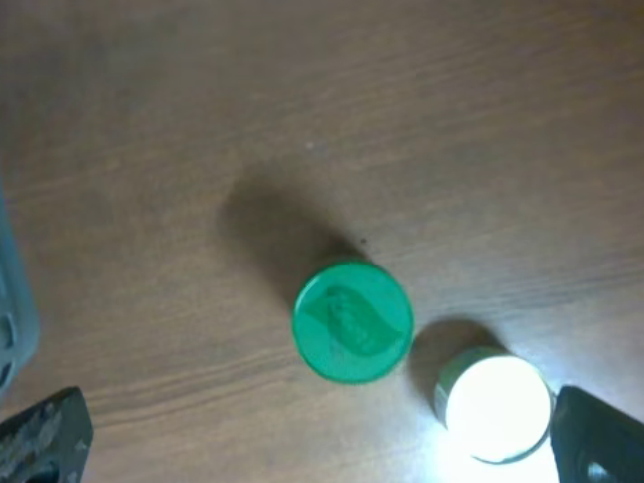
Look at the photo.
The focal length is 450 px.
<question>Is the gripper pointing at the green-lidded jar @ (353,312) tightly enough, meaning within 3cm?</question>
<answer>No.</answer>
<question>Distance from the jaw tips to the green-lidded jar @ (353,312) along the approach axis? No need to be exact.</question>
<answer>13cm.</answer>
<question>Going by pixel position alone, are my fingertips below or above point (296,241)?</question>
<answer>Below.</answer>
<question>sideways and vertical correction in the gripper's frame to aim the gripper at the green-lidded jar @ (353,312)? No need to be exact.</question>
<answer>Right 1cm and down 6cm.</answer>
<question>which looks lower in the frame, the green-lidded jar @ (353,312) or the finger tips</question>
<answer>The finger tips.</answer>
